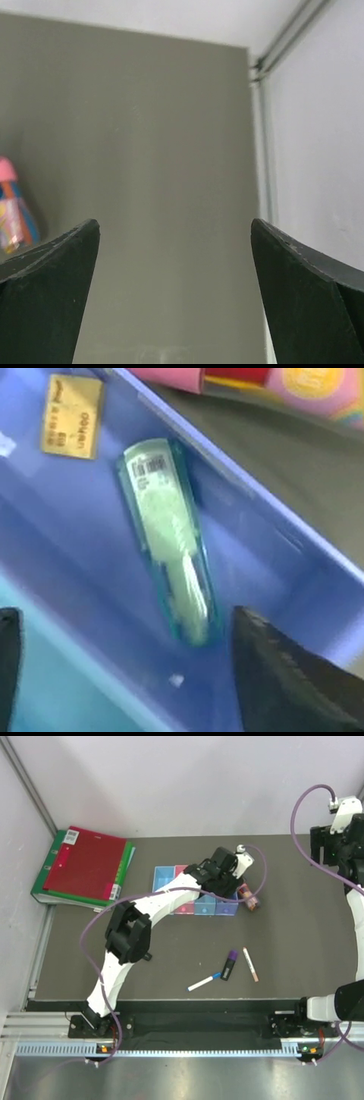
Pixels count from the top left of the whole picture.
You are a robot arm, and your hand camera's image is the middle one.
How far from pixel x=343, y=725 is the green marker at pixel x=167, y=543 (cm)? 14.9 cm
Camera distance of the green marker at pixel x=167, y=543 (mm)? The depth is 220 mm.
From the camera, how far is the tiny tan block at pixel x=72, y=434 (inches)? Estimated at 8.7 in.
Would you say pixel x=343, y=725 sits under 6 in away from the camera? yes
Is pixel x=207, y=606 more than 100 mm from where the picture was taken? yes
